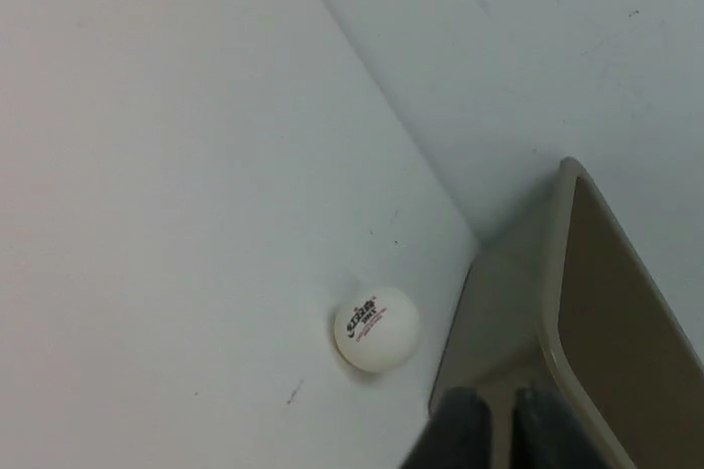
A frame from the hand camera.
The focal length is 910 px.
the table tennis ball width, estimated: 38 millimetres
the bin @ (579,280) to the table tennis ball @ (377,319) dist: 227 millimetres
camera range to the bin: 610 millimetres
